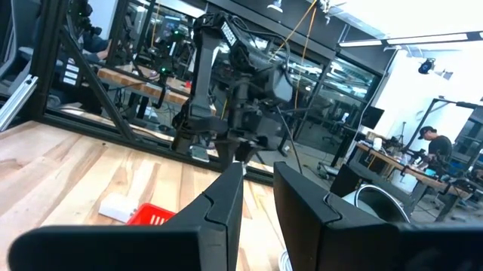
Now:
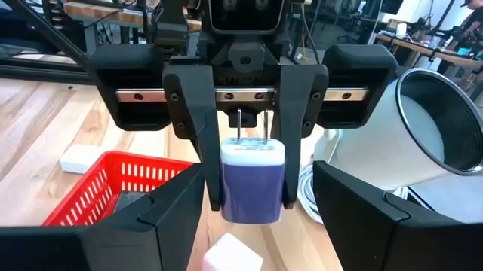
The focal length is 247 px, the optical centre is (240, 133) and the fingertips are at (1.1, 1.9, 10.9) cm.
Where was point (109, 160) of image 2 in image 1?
[145, 211]
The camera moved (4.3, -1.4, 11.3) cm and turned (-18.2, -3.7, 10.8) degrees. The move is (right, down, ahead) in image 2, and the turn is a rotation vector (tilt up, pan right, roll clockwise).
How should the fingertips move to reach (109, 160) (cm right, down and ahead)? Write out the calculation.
Same point in image 1: (145, 211)
Lens distortion: small
Without the rotation = (145, 211) rotated by (18.2, 3.7, -10.8) degrees = (175, 143)
Parallax in x = 175 − 109 = 66 px
Pixels from centre = 175 − 240 = -65 px
Depth = (focal length × move right − pixels from centre × move ahead) ÷ parallax = (247 × 4.3 − (-65) × 11.3) ÷ 66 = (1062.1 − (-734.5)) ÷ 66 = 1796.6 ÷ 66 = 27.2 cm
Right of the camera ≈ -14.6 cm
Down from the camera ≈ 3.1 cm
From the fingertips = (right, down, depth) − fingertips = (-14.6, 3.1, 27.2) − (1.1, 1.9, 10.9) = (-15.7, 1.2, 16.3) cm
Is that point where the fingertips would close? no
